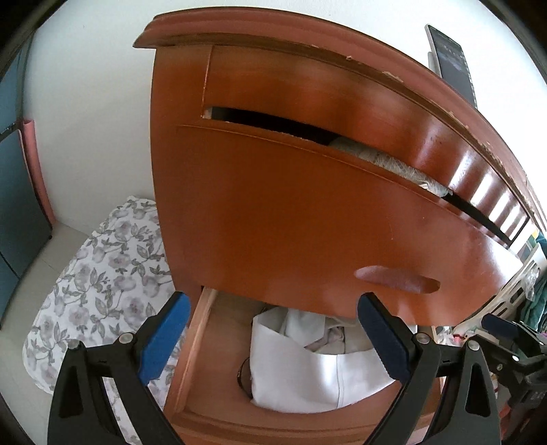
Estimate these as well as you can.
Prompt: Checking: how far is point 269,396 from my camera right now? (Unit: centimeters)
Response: roughly 17.8cm

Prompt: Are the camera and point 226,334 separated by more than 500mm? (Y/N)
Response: N

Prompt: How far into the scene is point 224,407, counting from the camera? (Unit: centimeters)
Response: roughly 17.7cm

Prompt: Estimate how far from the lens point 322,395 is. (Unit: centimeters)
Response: roughly 17.1cm

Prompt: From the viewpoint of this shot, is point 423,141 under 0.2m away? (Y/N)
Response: Y

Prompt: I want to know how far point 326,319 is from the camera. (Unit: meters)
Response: roughly 0.257m

